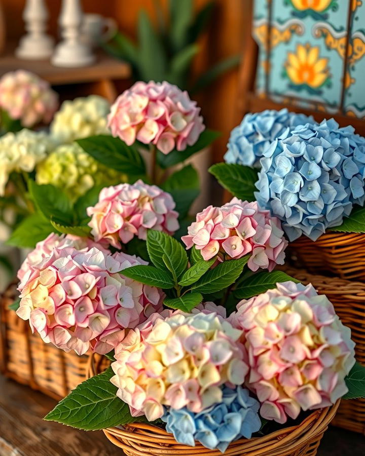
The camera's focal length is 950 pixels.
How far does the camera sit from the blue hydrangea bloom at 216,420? 1.0m
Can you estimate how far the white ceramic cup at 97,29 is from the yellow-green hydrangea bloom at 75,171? 1.1m
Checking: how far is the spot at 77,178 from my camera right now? 1.4m
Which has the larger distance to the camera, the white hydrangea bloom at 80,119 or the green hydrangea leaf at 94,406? the white hydrangea bloom
